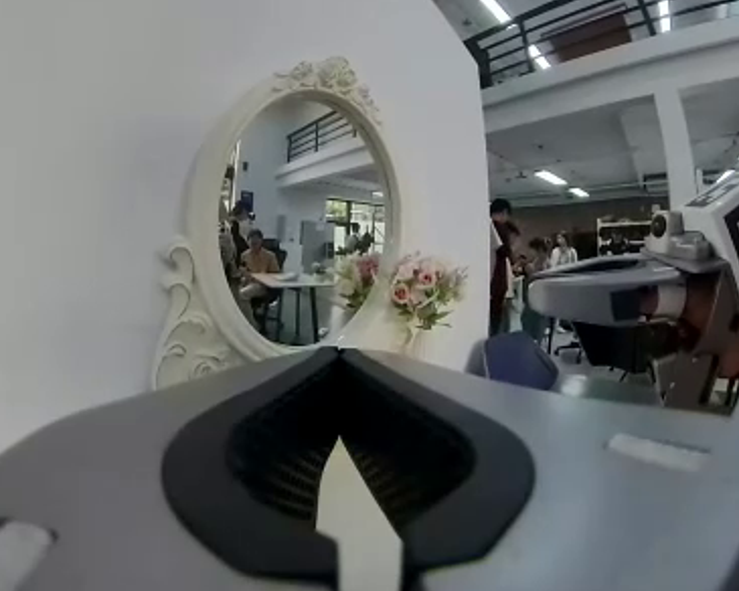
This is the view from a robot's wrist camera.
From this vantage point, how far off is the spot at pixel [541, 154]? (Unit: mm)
3893 mm, roughly.
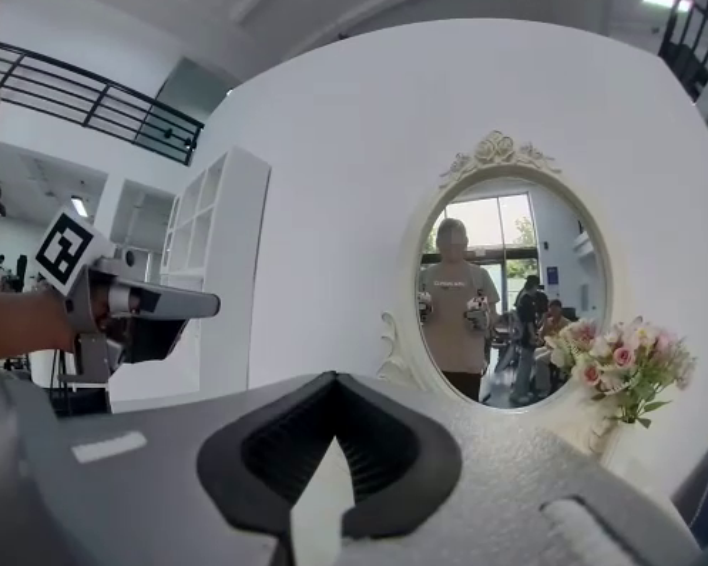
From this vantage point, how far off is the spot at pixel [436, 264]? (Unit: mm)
519 mm, roughly.
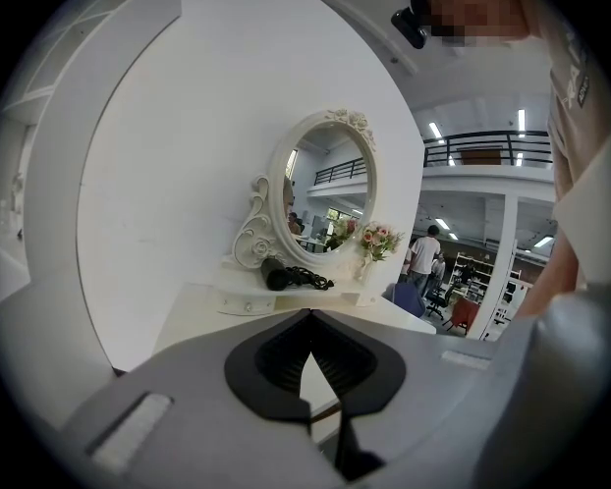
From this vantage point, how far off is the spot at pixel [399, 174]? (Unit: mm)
755 mm, roughly.
